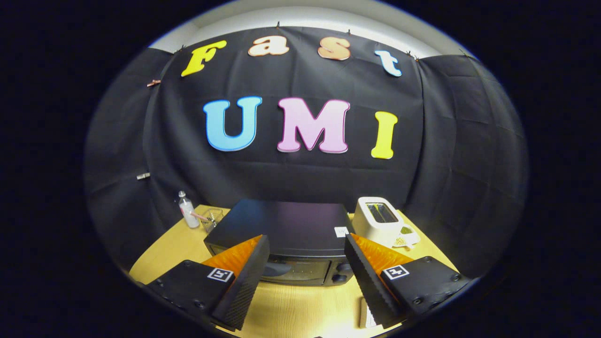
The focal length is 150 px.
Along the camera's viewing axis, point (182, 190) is 716 mm out.
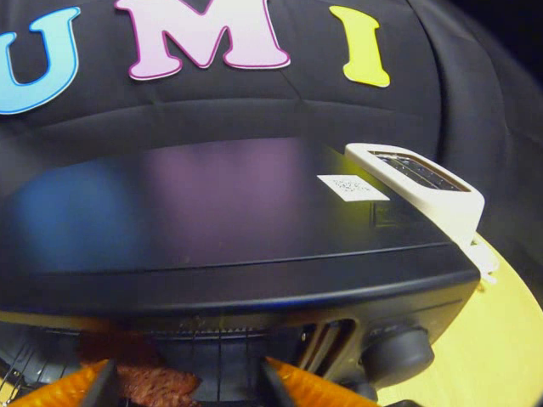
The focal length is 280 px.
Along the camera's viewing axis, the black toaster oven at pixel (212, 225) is 119 mm out.
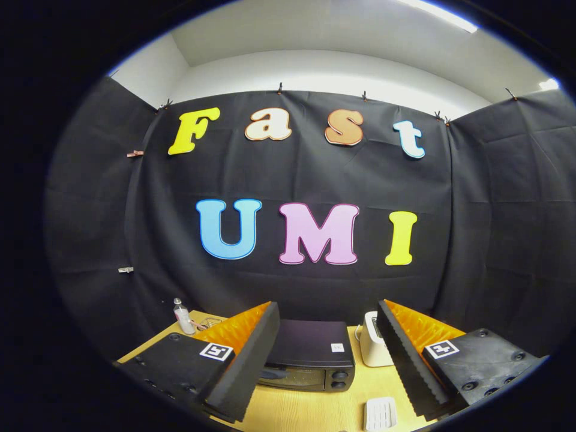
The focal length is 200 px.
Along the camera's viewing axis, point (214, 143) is 969 mm out.
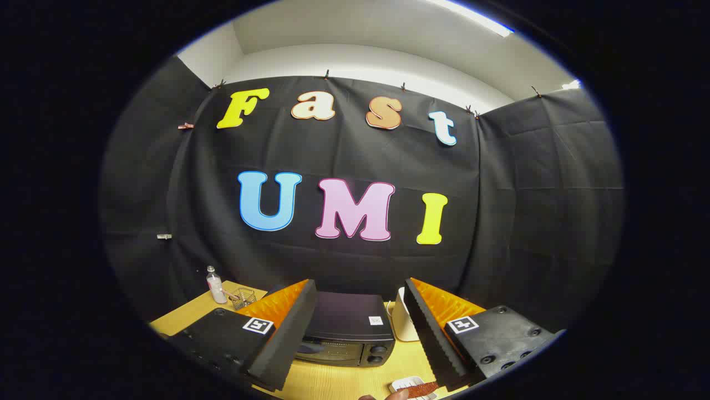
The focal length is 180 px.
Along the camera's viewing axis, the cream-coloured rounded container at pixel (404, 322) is 428 mm out.
